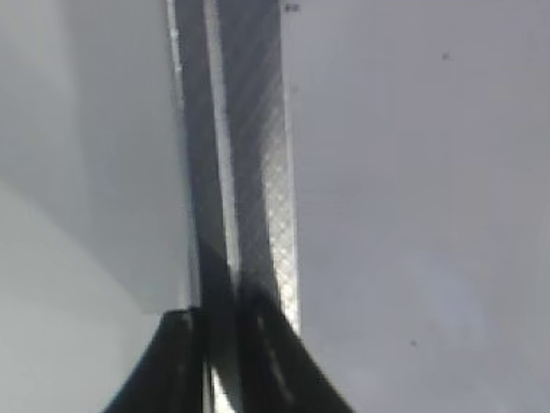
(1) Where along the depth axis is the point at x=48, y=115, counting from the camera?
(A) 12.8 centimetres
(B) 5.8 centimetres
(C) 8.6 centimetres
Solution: (A) 12.8 centimetres
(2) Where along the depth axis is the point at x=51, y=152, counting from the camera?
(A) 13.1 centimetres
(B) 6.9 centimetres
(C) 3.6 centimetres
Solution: (A) 13.1 centimetres
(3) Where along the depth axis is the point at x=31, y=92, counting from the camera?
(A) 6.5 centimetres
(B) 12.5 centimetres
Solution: (B) 12.5 centimetres
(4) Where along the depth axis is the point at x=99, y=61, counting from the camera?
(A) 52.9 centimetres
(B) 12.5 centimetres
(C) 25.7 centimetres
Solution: (B) 12.5 centimetres
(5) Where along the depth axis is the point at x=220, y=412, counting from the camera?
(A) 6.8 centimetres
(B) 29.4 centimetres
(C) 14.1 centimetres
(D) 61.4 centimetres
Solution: (C) 14.1 centimetres
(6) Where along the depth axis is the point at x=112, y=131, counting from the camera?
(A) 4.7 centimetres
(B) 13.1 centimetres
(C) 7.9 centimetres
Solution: (B) 13.1 centimetres
